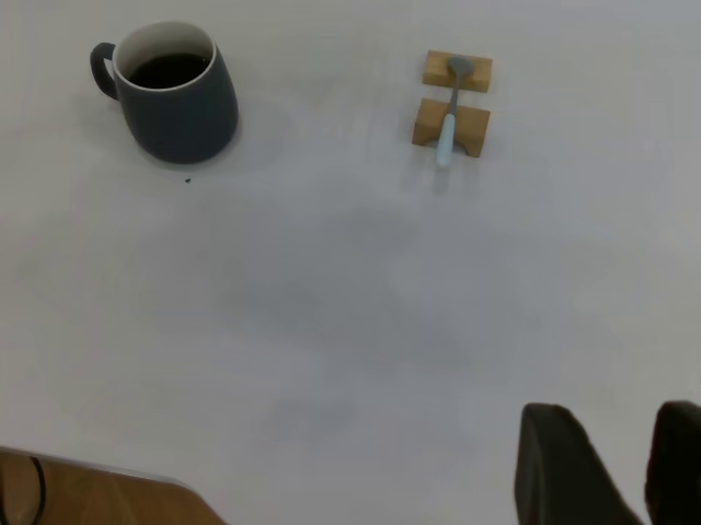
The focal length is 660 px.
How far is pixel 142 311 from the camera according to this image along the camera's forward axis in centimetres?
50.2

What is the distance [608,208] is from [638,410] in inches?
6.69

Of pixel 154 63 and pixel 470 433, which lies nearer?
pixel 470 433

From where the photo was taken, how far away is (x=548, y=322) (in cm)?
49.7

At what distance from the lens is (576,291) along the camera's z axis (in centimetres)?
51.0

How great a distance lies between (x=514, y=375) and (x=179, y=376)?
9.40 inches

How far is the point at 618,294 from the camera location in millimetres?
508

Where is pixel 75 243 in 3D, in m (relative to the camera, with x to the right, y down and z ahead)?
(-0.214, -0.020, 0.532)

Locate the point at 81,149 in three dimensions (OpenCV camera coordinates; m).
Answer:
(-0.227, -0.103, 0.578)

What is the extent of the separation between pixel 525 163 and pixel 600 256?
0.103m

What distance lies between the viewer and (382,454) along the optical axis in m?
0.449

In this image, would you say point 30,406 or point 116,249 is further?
point 116,249

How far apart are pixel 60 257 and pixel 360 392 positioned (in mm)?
258

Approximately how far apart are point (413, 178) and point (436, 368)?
0.557ft

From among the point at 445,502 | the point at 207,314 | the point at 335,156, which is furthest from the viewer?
the point at 335,156

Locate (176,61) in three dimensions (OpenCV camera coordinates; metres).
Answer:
(-0.140, -0.173, 0.558)

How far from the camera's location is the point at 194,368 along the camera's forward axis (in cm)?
48.0

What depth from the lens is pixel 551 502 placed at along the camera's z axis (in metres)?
0.088

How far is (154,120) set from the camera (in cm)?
52.5

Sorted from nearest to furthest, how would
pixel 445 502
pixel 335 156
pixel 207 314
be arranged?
pixel 445 502, pixel 207 314, pixel 335 156

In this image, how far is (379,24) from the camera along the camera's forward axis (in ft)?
2.147

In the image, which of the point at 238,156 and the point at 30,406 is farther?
the point at 238,156

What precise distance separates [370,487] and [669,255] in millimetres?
295
